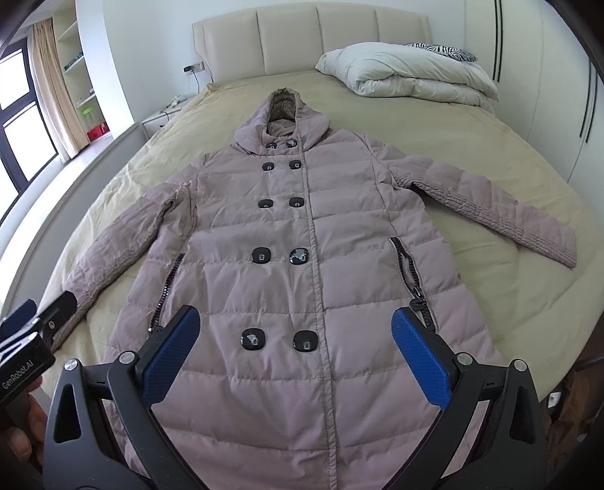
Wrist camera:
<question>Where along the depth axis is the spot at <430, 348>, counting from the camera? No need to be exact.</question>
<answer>roughly 7 centimeters</answer>
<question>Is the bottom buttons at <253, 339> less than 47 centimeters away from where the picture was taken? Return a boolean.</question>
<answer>true</answer>
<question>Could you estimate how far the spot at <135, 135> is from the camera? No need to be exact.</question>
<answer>roughly 135 centimeters</answer>
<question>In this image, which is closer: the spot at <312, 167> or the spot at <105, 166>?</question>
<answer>the spot at <312, 167></answer>
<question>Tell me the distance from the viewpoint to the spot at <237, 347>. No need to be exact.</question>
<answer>roughly 21 centimeters</answer>
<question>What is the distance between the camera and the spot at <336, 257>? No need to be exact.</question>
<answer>roughly 28 centimeters</answer>
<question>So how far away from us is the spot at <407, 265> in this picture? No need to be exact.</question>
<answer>roughly 27 centimeters</answer>
